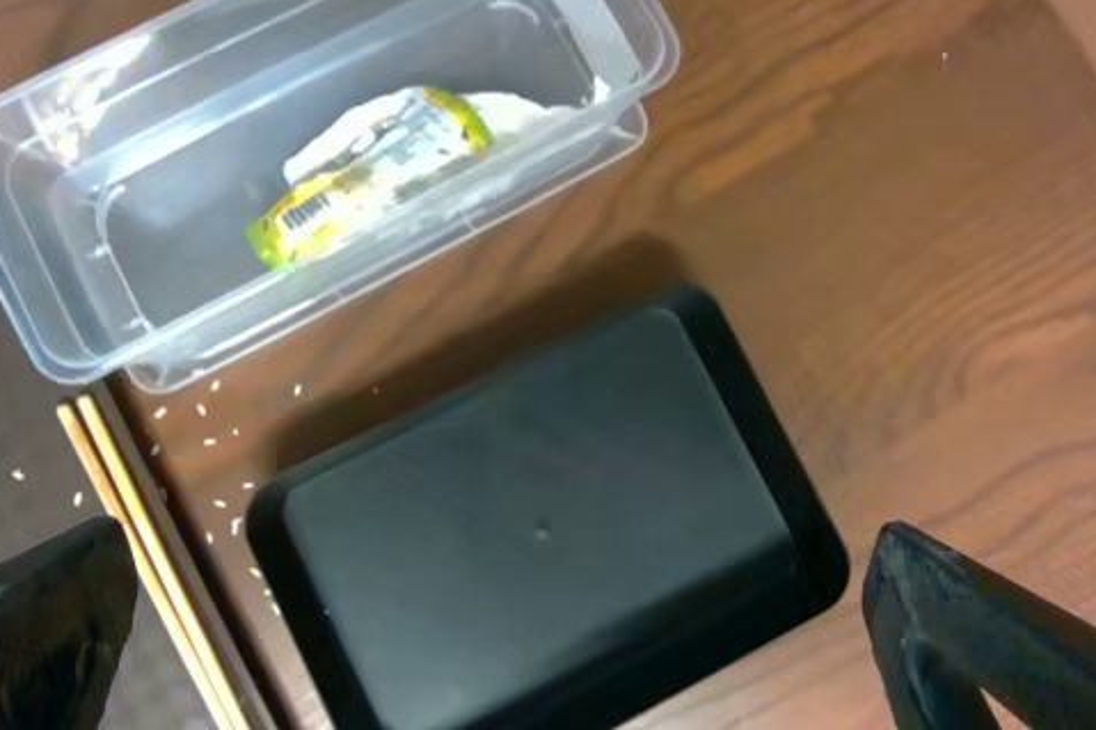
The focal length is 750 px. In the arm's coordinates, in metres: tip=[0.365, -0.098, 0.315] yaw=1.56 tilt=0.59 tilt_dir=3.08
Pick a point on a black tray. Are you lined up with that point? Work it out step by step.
Black tray: at (559, 543)
Where the gripper would land: (471, 468)
Error right in the image: about 0.048 m
Error up in the image: about -0.040 m
Image right, in the arm's axes = (cos(yaw), sin(yaw)) = (cos(1.56), sin(1.56)) = (0.011, 1.000)
Image up, in the arm's axes = (-sin(yaw), cos(yaw)) = (-1.000, 0.011)
Move = error right * image right + error up * image up = 0.048 * (0.011, 1.000) + (-0.040) * (-1.000, 0.011) = (0.041, 0.048) m
Target = tip + move = (0.365, -0.098) + (0.041, 0.048) = (0.406, -0.050) m
Length of the move = sqrt(0.041^2 + 0.048^2) = 0.063 m
Lined up (within 0.02 m)? 0.063 >= 0.02, so no
